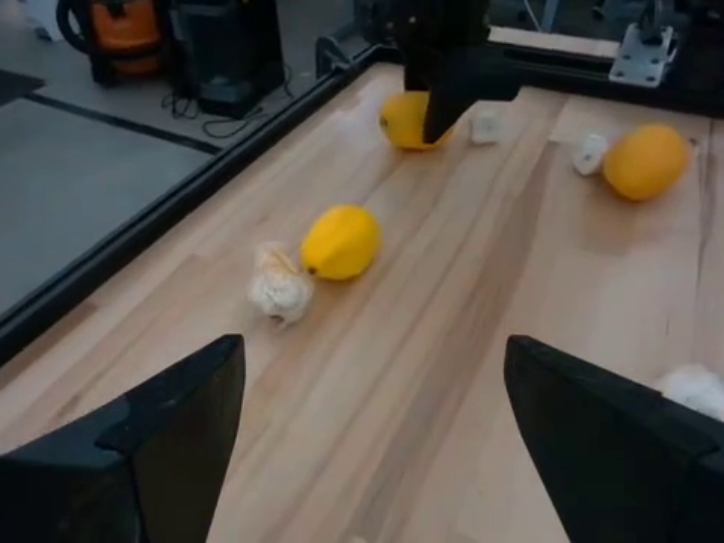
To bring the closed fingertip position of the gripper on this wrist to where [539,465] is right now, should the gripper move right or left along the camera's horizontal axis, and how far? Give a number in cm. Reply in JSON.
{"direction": "right", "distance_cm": 2.9}

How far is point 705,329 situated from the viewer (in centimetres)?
32.5

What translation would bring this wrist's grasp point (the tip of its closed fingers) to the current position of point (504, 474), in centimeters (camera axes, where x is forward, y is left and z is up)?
(14.8, -7.0, -8.6)

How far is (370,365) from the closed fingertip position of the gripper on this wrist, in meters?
0.201

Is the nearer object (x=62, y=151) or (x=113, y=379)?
(x=113, y=379)

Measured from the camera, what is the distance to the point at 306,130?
525 millimetres

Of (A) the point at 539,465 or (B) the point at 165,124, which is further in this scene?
(B) the point at 165,124

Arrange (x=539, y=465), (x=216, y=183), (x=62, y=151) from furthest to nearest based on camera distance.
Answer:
(x=62, y=151), (x=216, y=183), (x=539, y=465)

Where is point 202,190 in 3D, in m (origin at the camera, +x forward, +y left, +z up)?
(0.435, 0.144, 0.073)

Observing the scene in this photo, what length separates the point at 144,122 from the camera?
2248 mm

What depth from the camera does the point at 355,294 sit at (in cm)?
35.2

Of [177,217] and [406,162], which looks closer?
[177,217]

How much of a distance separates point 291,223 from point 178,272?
0.100 m

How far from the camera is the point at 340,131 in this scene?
523mm

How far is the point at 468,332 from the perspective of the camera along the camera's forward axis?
32.5cm

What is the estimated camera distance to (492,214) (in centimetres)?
41.4

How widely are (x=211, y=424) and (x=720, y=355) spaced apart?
1.104 feet

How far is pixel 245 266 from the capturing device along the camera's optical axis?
375 millimetres

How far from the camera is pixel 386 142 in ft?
1.655

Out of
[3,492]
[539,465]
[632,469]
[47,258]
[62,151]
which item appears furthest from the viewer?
[62,151]

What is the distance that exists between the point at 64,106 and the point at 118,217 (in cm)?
111.9

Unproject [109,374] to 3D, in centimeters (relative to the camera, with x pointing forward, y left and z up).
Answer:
(30.4, 16.2, -6.6)

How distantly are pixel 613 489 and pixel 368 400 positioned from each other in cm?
22.4

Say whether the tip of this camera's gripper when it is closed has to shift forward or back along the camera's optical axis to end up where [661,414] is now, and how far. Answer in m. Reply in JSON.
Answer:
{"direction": "back", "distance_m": 0.039}

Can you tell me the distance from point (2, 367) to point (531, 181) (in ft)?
1.437

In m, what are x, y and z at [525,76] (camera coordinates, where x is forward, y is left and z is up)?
(0.584, -0.192, 0.230)

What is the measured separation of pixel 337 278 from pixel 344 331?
0.040 meters
